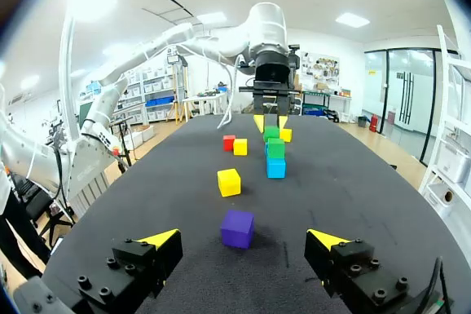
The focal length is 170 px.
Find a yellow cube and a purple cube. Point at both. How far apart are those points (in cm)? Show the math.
Yellow cube: pixel (229, 179), depth: about 25.3 cm
Purple cube: pixel (238, 223), depth: about 17.5 cm
Gap in the image plane: about 4.5 cm
Depth gap = 25.3 - 17.5 = 7.8 cm
Straight-line distance = sqrt(gap in the image plane^2 + depth gap^2) = sqrt(4.5^2 + 7.8^2) = 9.0 cm
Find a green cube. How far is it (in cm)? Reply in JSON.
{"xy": [275, 144], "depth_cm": 30.0}
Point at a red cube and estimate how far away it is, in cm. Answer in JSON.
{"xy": [226, 139], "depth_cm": 41.5}
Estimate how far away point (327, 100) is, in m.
4.168
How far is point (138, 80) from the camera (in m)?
3.631
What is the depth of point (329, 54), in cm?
356.2
